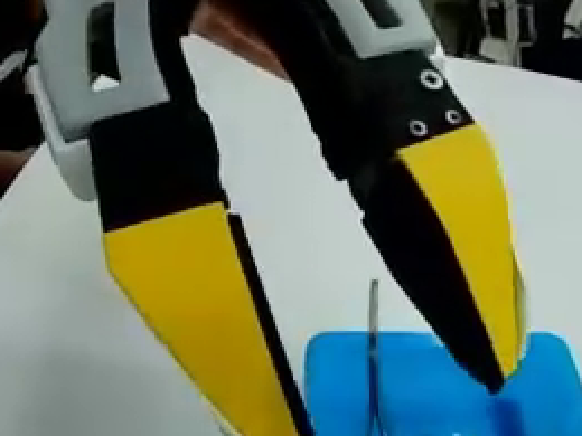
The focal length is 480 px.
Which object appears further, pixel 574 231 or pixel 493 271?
pixel 574 231

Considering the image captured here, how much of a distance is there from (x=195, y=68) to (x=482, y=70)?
0.39m

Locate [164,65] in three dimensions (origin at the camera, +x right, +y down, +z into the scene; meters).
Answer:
(-0.026, -0.030, 0.088)

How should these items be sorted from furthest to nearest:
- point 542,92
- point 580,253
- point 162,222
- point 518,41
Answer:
point 518,41, point 542,92, point 580,253, point 162,222

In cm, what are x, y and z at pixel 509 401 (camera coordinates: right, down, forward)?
(11.0, 9.6, 21.3)

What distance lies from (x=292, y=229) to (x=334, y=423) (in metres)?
0.15

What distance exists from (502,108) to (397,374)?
0.42m

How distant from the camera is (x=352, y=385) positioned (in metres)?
0.21

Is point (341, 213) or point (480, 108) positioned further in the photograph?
point (480, 108)

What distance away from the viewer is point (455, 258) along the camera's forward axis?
82mm

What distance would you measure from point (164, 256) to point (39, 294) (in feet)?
0.82

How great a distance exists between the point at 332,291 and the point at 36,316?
0.19 metres

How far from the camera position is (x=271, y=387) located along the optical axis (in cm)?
7.4

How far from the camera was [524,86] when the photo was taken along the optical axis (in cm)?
58.4

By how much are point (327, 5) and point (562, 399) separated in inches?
7.54

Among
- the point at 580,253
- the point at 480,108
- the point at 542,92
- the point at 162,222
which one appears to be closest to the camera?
the point at 162,222

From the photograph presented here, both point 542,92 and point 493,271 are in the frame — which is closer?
point 493,271

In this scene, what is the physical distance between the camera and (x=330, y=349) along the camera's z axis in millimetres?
193

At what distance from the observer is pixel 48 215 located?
0.34 m

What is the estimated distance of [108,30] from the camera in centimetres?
9.2

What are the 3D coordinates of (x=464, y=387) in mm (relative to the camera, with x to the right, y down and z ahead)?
(84, 85, 214)

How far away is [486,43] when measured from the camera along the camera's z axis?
2.15 metres

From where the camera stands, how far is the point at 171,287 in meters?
0.07
